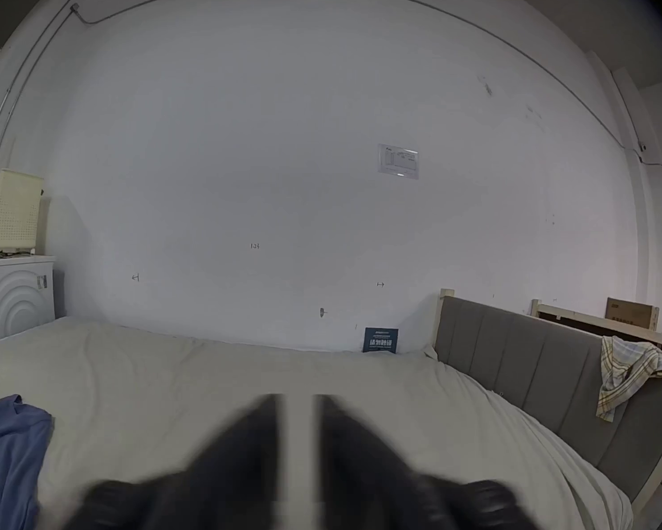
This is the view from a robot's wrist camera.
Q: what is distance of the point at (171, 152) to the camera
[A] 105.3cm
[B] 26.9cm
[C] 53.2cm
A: A
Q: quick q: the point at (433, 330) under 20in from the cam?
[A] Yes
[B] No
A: B
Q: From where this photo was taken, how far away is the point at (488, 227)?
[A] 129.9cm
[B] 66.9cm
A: A
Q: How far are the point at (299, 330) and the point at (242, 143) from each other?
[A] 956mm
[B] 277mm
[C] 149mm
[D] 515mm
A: A
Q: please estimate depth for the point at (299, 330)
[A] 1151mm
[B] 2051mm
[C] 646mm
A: A
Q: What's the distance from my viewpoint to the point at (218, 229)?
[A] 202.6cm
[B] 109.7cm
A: B
